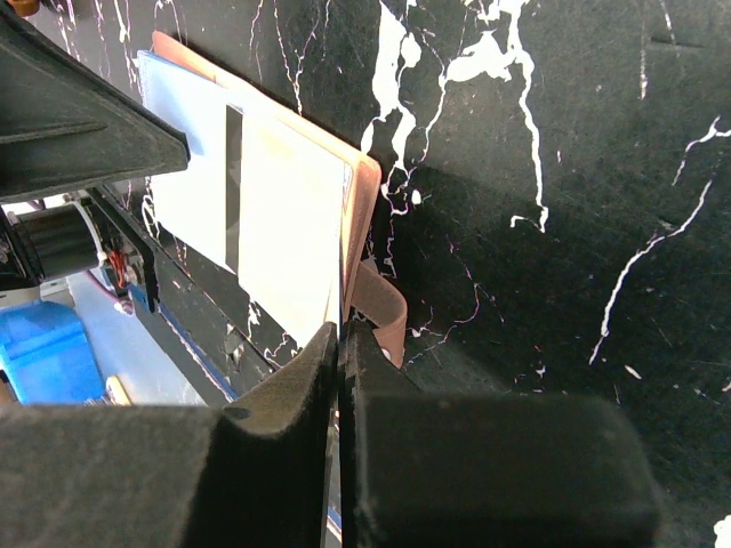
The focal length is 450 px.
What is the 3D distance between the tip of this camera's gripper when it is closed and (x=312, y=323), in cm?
5.1

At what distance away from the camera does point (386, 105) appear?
143 mm

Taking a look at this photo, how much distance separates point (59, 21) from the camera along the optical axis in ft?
1.08

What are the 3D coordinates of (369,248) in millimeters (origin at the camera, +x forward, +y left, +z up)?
(171, -1, 11)

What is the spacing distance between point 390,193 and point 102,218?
13.69 inches

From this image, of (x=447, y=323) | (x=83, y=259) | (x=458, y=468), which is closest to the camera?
(x=458, y=468)

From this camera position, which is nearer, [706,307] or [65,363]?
[706,307]

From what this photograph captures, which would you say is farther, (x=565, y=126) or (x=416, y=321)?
(x=416, y=321)

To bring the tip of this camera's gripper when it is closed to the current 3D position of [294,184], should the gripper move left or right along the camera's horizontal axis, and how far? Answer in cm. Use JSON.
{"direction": "left", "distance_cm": 2.0}

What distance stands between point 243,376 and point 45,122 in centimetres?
18.8

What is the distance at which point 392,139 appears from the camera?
14.6 centimetres

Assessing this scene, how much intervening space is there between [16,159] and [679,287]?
228 mm

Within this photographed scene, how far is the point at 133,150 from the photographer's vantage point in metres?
0.19

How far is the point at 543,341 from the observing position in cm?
13.1

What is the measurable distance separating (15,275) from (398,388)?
15.37 inches

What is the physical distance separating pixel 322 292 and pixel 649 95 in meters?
0.13

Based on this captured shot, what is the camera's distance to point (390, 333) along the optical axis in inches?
6.39

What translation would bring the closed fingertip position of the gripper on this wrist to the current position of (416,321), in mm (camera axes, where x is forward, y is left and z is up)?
(17, -27, 1)

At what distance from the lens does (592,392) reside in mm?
125

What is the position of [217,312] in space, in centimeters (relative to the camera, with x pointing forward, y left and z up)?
(30.2, 10.0, -2.3)

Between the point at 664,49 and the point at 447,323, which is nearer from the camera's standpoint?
the point at 664,49

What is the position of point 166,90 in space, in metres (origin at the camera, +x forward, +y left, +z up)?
(0.212, 0.095, 0.089)

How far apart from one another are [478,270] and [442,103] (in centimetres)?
5.0

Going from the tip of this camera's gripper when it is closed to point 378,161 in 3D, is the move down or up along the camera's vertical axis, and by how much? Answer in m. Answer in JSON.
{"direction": "up", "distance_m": 0.057}

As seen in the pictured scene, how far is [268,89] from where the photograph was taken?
18.2 cm

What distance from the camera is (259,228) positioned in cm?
20.3

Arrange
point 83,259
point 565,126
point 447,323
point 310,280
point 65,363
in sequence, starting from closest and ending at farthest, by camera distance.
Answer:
point 565,126 < point 447,323 < point 310,280 < point 83,259 < point 65,363
